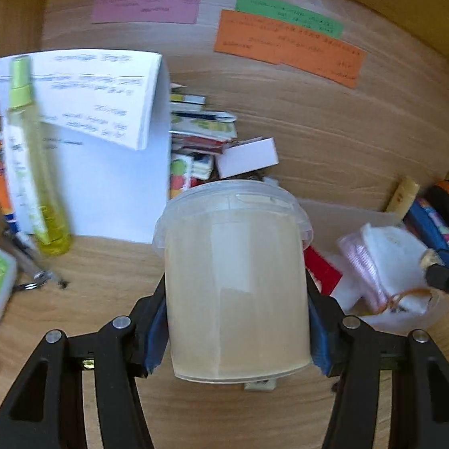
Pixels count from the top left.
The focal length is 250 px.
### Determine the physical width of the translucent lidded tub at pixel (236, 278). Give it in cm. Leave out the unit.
5.0

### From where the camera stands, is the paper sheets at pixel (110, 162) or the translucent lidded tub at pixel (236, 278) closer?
translucent lidded tub

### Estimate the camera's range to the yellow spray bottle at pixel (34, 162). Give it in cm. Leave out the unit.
16.9

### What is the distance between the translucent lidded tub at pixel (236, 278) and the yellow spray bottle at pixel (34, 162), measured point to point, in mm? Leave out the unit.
224

